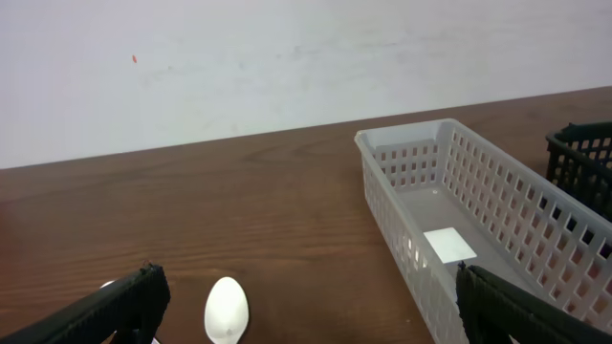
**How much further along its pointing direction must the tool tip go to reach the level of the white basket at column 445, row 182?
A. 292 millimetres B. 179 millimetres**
A

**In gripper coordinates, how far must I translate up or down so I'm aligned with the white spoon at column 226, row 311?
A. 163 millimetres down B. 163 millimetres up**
A

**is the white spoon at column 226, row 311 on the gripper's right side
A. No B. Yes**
A

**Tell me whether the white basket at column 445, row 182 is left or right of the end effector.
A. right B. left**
A

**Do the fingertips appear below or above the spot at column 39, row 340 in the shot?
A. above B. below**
A

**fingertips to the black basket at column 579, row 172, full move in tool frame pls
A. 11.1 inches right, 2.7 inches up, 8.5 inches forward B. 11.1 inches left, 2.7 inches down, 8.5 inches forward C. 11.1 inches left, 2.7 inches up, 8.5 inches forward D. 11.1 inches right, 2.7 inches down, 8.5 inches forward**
D

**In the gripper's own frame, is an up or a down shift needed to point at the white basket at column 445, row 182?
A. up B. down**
B

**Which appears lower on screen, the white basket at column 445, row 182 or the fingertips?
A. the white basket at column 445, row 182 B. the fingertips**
B

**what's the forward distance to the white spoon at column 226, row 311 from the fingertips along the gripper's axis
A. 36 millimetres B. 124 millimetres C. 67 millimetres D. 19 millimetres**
B

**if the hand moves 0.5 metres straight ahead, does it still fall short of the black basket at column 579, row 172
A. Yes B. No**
B

